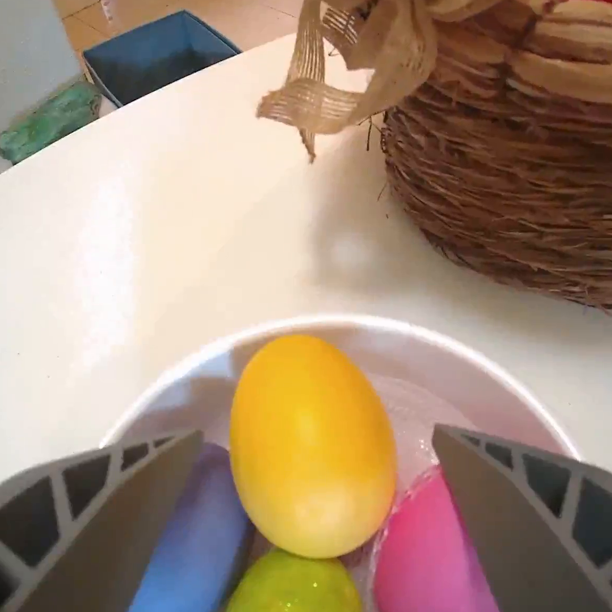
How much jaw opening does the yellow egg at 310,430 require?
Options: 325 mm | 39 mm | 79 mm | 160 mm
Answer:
39 mm
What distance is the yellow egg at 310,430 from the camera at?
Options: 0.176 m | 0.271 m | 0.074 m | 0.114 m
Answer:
0.114 m
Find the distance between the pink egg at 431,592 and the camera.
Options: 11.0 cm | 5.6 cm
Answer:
11.0 cm
